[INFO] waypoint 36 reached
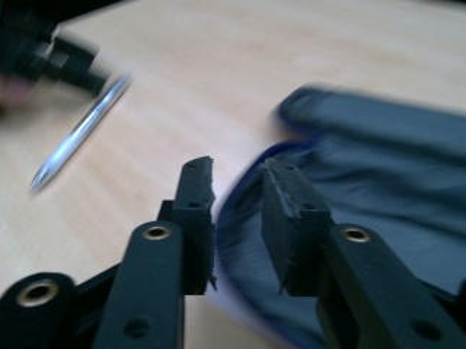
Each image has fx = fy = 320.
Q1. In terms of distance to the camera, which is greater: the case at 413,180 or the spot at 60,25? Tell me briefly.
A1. I think the spot at 60,25.

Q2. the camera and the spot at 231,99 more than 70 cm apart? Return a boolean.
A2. false

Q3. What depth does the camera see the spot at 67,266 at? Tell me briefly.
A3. The depth is 17.5 cm.

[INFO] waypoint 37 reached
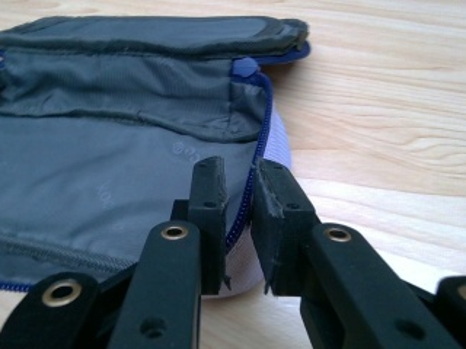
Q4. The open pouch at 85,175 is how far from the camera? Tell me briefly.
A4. The open pouch at 85,175 sits about 16.5 cm away.

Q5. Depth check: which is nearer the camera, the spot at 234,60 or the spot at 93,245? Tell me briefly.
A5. The spot at 93,245 is nearer the lens.

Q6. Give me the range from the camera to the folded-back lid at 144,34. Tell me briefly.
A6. I'd estimate 19.8 cm.

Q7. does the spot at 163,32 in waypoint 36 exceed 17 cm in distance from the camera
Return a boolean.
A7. true

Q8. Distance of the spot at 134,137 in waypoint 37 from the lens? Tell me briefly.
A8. That's 18.0 cm.

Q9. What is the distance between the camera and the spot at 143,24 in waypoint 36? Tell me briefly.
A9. Somewhere near 39.6 cm.

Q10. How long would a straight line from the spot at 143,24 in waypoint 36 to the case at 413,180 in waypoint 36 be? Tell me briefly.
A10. They're about 35.7 cm apart.

